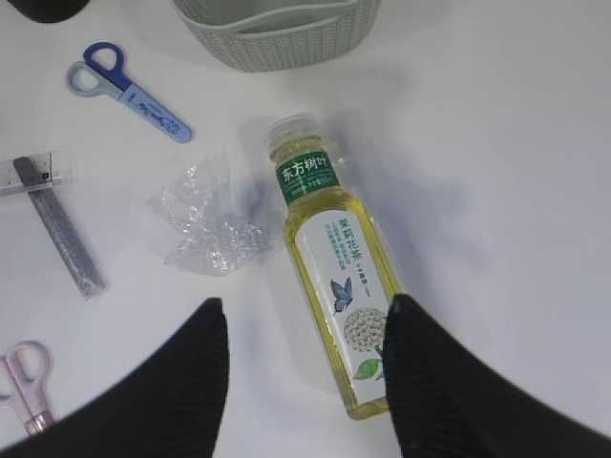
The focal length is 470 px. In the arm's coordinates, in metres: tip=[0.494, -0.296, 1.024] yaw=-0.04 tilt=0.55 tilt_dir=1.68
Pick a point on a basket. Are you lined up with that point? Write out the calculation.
Basket: at (278, 29)
Spot straight below the gripper: (323, 283)
Gap right in the picture ≈ -0.028 m
Gap up in the picture ≈ 0.167 m
Picture right, in the arm's axes = (cos(yaw), sin(yaw)) = (cos(-0.04), sin(-0.04)) = (0.999, -0.040)
Picture up, in the arm's axes = (-sin(yaw), cos(yaw)) = (0.040, 0.999)
Move = gap right × picture right + gap up × picture up = -0.028 × (0.999, -0.040) + 0.167 × (0.040, 0.999) = (-0.021, 0.168) m
Target = tip + move = (0.494, -0.296) + (-0.021, 0.168) = (0.473, -0.128) m
Length of the move = √((-0.021)² + 0.168²) = 0.169 m
Lined up (within 0.02 m)? 0.169 ≥ 0.02, so no
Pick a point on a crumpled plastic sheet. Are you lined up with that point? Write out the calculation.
Crumpled plastic sheet: at (205, 224)
Spot straight below the gripper: (323, 283)
Gap right in the picture ≈ -0.095 m
Gap up in the picture ≈ 0.045 m
Picture right, in the arm's axes = (cos(yaw), sin(yaw)) = (cos(-0.04), sin(-0.04)) = (0.999, -0.040)
Picture up, in the arm's axes = (-sin(yaw), cos(yaw)) = (0.040, 0.999)
Move = gap right × picture right + gap up × picture up = -0.095 × (0.999, -0.040) + 0.045 × (0.040, 0.999) = (-0.093, 0.049) m
Target = tip + move = (0.494, -0.296) + (-0.093, 0.049) = (0.401, -0.247) m
Length of the move = √((-0.093)² + 0.049²) = 0.105 m
Lined up (within 0.02 m)? 0.105 ≥ 0.02, so no
